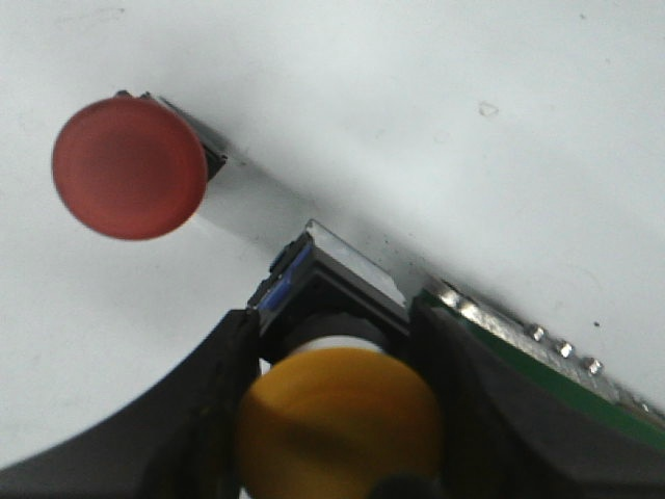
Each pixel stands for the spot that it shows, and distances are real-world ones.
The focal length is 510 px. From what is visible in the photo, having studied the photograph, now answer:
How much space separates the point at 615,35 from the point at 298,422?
0.218 meters

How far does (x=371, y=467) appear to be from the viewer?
0.295 feet

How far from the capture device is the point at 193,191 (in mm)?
134

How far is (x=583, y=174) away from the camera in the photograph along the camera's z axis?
0.235 m

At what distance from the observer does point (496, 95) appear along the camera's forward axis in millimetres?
219

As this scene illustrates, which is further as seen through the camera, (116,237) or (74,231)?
(74,231)

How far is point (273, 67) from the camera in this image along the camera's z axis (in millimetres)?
201

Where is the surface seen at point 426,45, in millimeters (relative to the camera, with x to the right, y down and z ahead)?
(38, -74, 209)

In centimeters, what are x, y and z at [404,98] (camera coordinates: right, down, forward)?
(3.0, -5.3, 21.3)

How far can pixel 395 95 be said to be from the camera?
0.212 metres

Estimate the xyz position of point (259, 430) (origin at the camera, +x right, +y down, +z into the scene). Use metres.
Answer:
(-0.013, 0.037, 0.093)

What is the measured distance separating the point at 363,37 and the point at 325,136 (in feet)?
0.136

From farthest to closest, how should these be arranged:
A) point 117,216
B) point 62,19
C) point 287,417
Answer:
point 62,19 → point 117,216 → point 287,417

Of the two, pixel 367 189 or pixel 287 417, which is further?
pixel 367 189

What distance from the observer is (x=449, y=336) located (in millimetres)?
107

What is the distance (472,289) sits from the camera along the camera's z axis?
23.8 centimetres

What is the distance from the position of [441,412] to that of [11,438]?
0.203 meters

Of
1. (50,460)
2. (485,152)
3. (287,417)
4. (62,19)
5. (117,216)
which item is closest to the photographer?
(50,460)

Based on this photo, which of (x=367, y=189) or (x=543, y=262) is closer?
(x=367, y=189)

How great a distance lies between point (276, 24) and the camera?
0.198m

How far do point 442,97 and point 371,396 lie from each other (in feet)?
0.508

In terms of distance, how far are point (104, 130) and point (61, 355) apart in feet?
0.421

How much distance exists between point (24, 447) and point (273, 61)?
0.193 meters
